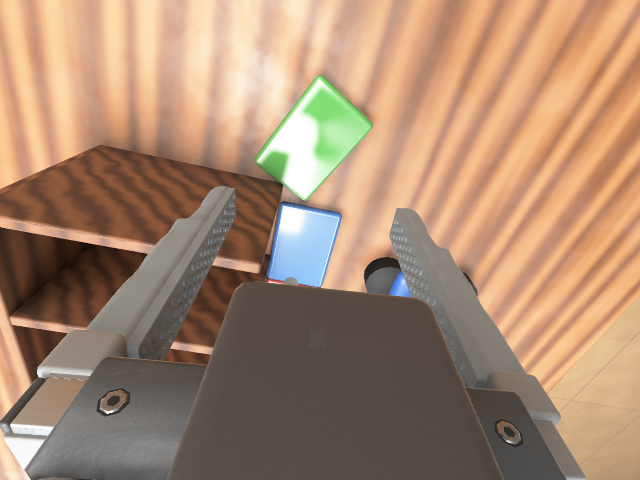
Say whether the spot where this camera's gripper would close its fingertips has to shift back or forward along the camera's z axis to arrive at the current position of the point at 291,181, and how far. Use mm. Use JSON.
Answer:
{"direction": "forward", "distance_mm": 120}

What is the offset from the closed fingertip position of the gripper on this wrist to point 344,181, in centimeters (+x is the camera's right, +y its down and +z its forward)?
(2.5, -3.9, 13.0)

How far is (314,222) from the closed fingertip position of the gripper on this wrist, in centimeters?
14.1

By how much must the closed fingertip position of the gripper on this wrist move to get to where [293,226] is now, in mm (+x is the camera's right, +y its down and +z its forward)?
(-23, 1, 143)

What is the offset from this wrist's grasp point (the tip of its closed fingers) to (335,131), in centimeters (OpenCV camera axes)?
(1.5, -7.4, 9.9)

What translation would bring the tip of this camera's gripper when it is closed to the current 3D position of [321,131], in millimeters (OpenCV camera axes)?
(4, -74, 99)

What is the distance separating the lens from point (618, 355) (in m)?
1.555

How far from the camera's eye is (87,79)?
25.6 centimetres

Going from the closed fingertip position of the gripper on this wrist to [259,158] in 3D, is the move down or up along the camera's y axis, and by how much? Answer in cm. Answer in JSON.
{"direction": "up", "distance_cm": 5.5}

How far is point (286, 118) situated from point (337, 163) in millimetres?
56

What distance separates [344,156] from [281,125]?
0.189 ft

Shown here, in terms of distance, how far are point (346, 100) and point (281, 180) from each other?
8.5 centimetres

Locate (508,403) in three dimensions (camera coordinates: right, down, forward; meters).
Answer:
(0.036, 0.031, 0.063)

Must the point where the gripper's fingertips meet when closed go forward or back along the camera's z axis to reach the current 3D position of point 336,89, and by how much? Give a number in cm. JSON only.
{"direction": "forward", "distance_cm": 8.4}

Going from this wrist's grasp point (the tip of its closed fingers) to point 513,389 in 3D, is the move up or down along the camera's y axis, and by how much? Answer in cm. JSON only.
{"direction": "down", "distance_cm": 4.9}

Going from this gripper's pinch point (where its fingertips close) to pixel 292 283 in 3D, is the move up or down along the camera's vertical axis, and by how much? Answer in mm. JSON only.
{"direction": "down", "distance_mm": 21}

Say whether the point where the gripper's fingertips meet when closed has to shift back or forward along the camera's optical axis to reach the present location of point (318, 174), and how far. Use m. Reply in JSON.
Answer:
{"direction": "forward", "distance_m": 0.117}

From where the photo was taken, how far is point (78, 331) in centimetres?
7.3

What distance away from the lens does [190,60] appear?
249 millimetres

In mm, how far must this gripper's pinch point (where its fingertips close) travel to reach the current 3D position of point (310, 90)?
131
